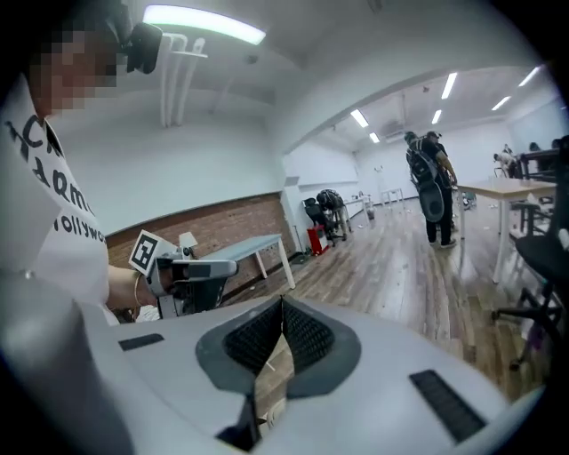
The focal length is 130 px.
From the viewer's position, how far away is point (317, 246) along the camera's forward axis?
8.340 ft

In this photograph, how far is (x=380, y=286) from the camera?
116.3 cm

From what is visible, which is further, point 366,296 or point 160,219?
point 160,219

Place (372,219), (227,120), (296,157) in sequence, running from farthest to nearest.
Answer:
(372,219), (296,157), (227,120)

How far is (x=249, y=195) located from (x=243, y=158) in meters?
0.681

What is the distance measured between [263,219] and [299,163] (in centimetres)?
169.2

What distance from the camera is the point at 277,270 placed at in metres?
2.433

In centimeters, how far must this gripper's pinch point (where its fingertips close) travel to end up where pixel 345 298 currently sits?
144.2

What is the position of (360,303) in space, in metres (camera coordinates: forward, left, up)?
(1.074, -0.719, -0.698)

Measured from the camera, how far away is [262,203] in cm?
245.3

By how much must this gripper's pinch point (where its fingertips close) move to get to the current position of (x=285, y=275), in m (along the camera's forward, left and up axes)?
(2.065, -0.035, -0.707)

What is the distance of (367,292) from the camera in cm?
116.2

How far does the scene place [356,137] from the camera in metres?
4.636

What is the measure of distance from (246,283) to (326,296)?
1.305 meters

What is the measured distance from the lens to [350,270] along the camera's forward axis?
1679mm

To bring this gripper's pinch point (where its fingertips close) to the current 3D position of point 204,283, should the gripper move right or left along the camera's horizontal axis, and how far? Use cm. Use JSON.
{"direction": "left", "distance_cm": 12.8}

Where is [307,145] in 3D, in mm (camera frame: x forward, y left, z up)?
(3371, -643, 2358)

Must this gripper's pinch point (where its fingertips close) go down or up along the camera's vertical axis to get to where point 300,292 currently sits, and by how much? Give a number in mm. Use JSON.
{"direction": "down", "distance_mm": 735}

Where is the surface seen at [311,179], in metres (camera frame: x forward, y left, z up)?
(3.272, -0.700, 1.290)

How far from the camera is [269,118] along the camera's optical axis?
2.342m

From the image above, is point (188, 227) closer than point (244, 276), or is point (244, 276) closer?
point (188, 227)

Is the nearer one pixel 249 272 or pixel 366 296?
pixel 366 296

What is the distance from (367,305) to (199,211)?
2310 mm

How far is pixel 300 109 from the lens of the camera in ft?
6.064

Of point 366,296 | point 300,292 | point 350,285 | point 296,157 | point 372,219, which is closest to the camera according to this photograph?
point 366,296

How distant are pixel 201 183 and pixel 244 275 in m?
1.542

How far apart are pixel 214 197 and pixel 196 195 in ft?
0.830
